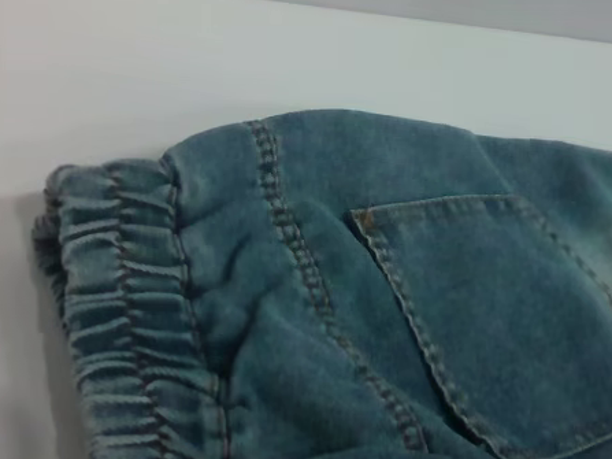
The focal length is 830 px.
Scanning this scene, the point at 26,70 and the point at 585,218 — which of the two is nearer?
the point at 26,70

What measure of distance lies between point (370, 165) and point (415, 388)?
103 mm

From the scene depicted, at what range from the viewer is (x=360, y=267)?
13.26 inches

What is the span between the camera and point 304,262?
32.0 centimetres

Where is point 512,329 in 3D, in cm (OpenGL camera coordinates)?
(9.0, -4.3, -36.1)

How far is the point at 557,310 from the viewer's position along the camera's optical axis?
0.380 m

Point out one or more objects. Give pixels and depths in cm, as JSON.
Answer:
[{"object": "gathered elastic waistband", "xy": [134, 351], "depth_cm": 26.5}]

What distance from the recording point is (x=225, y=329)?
0.941 ft

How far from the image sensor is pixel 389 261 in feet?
1.141

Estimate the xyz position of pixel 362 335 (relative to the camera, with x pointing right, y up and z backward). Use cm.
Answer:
(2.2, -4.1, -31.9)

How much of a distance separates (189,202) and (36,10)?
0.335 feet

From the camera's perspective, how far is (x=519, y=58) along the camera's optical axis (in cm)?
49.5

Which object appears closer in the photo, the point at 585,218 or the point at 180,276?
the point at 180,276

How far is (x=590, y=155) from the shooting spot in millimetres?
469

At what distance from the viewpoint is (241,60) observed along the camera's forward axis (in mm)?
375

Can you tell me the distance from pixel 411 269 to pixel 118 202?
128mm

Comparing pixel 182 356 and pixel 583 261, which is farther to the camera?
pixel 583 261

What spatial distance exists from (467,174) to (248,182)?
0.411 ft
